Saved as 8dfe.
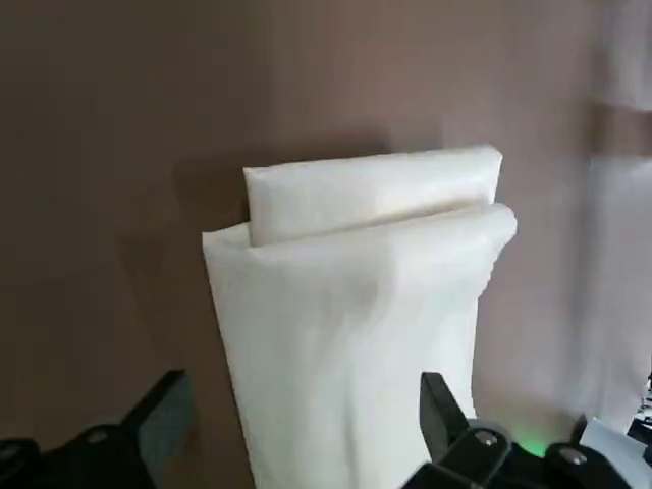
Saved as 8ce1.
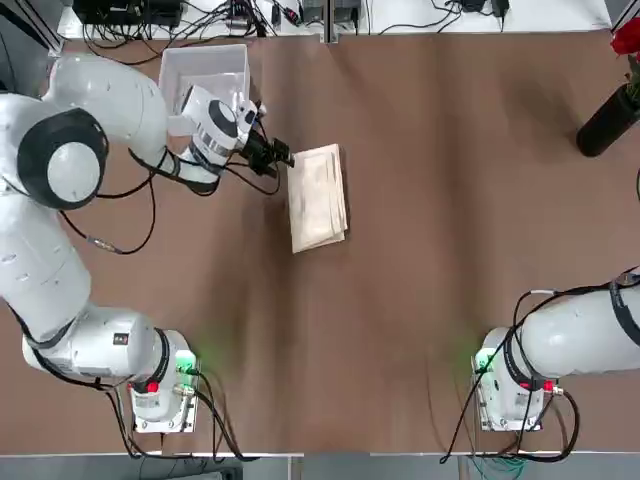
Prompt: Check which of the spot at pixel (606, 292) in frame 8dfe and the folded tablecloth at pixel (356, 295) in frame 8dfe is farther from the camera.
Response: the spot at pixel (606, 292) in frame 8dfe

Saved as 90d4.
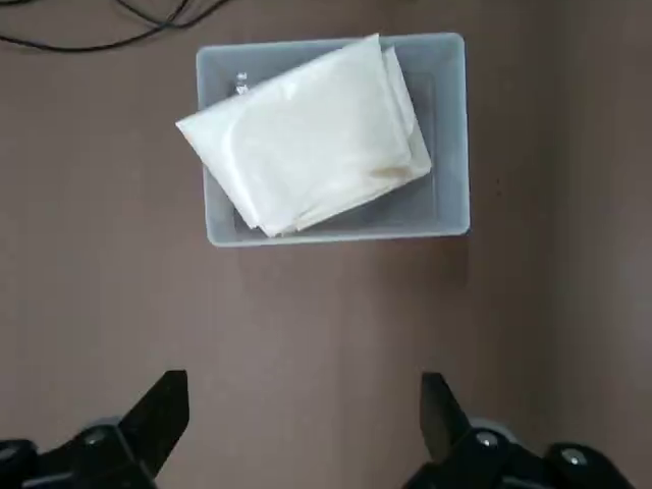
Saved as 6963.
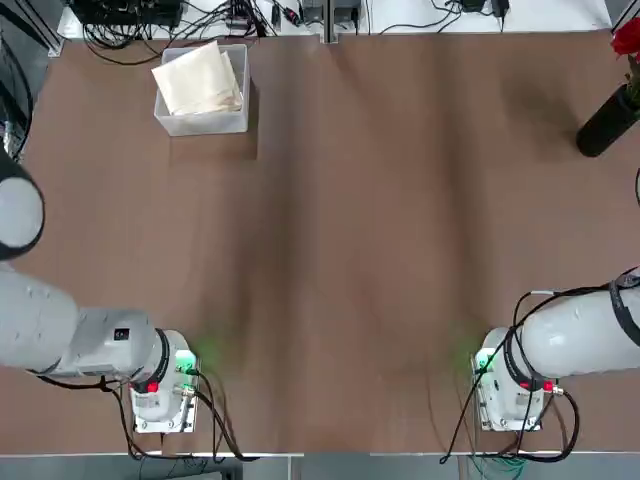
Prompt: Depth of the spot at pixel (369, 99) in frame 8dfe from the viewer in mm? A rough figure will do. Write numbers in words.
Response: two hundred fifty-two millimetres

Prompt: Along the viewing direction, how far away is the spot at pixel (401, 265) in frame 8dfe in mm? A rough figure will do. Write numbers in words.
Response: one hundred ninety-five millimetres

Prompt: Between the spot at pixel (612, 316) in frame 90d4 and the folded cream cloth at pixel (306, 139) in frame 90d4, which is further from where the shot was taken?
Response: the spot at pixel (612, 316) in frame 90d4

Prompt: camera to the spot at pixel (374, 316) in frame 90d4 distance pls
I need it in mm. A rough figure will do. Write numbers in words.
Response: five hundred ninety-three millimetres

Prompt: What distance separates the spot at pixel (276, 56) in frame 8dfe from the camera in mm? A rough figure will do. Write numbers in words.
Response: two hundred four millimetres

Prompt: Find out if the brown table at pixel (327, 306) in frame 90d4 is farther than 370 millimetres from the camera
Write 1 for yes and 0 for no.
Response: 1

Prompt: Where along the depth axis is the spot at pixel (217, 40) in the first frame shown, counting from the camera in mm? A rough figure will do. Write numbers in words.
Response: one hundred eighty-three millimetres

